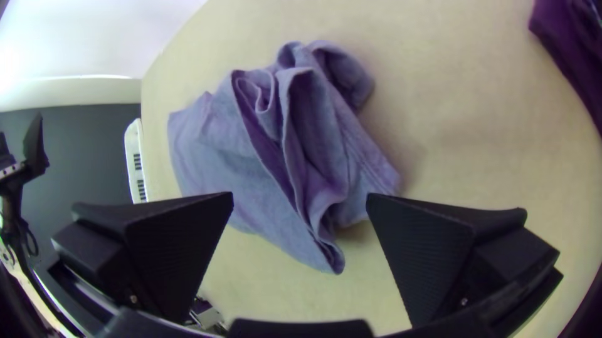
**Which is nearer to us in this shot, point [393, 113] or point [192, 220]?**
Point [192, 220], it seems.

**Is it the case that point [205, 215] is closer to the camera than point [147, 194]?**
yep

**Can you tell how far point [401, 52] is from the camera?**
Roughly 0.142 m from the viewpoint.

